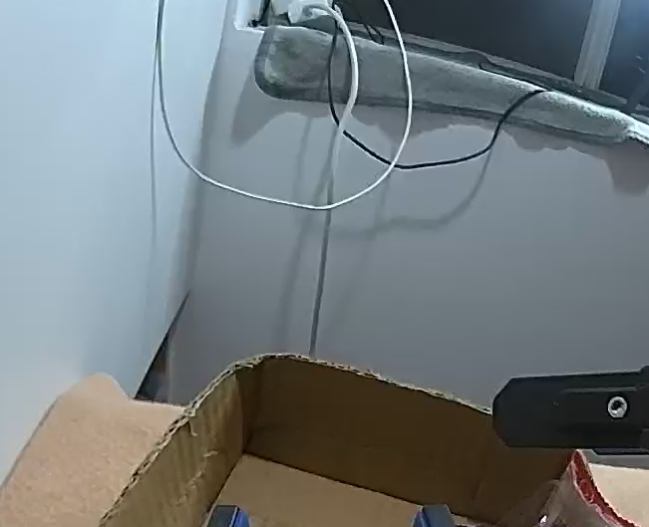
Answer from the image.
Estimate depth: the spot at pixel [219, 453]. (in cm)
The spot at pixel [219, 453] sits about 26.3 centimeters away.

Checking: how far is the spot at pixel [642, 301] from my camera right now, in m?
Approximately 0.728 meters.

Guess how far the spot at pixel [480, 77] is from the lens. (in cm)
It's roughly 64.2 centimeters from the lens.

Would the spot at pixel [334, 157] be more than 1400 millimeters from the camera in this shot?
No.

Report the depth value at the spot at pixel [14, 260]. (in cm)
Its depth is about 25.8 centimeters.

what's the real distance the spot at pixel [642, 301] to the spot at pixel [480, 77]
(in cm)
35.9 centimeters

